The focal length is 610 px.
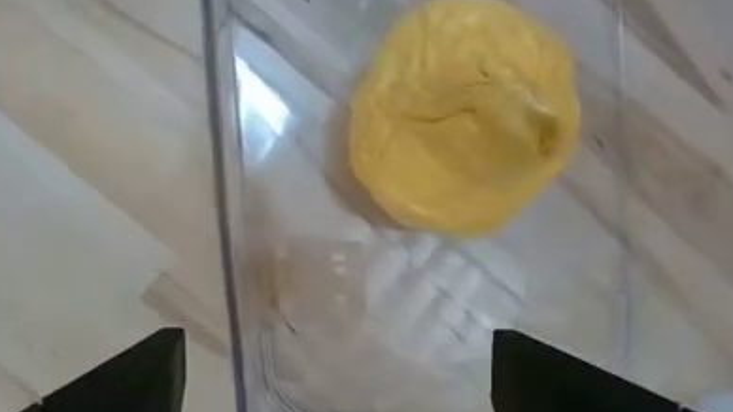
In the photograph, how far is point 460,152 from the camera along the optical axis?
177 mm

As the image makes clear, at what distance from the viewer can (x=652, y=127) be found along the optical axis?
0.259 metres

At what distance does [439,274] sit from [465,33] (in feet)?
0.314

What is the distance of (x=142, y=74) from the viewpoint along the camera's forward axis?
8.34 inches

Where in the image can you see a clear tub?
[431,286]

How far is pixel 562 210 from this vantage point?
0.250 meters

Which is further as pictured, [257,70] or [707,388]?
[707,388]

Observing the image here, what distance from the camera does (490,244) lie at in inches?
9.55

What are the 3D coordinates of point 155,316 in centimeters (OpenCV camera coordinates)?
(-7.6, 4.0, 21.2)

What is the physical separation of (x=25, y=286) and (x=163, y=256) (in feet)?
0.163

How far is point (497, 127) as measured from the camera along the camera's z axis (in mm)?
172

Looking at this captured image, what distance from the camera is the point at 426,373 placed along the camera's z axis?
0.236 metres

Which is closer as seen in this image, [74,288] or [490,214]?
[490,214]

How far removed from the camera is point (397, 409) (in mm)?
233

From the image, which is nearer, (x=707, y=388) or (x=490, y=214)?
(x=490, y=214)

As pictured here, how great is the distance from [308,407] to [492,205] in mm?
105

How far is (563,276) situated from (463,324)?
0.144ft

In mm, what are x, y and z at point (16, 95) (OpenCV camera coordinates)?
(-122, -39, 201)
